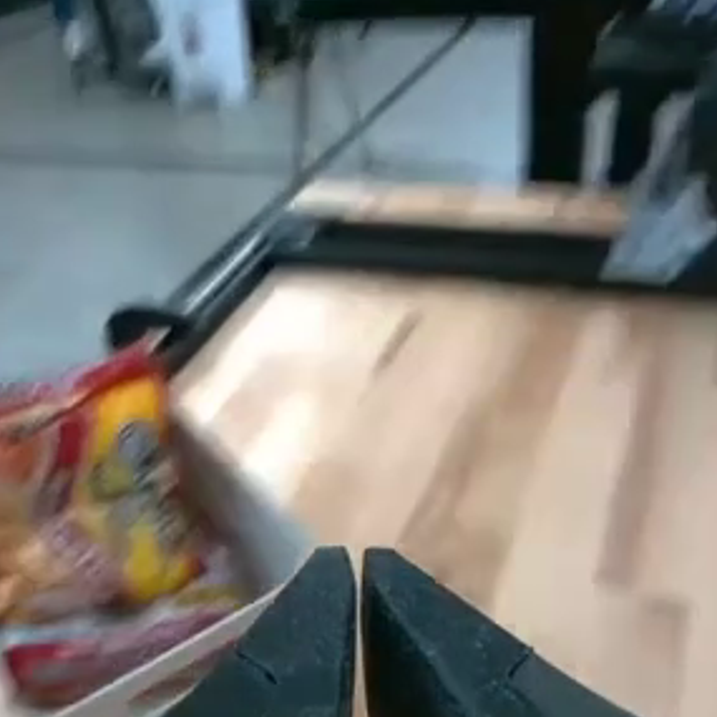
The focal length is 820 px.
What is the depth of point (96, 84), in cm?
493.8
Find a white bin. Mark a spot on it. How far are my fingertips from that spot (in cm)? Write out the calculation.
Where the fingertips would meet: pixel (357, 583), depth ≈ 11.0 cm
White bin: pixel (200, 76), depth ≈ 430.6 cm
Forward = object depth - fingertip depth = 430.6 - 11.0 = 419.6 cm
Right of the fingertips ≈ -44.1 cm
Down from the fingertips ≈ -194.6 cm
Total distance = √(forward² + right² + down²) = √(419.6² + (-44.1)² + (-194.6)²) = 464.6 cm
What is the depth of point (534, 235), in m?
0.68
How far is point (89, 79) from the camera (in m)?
5.01
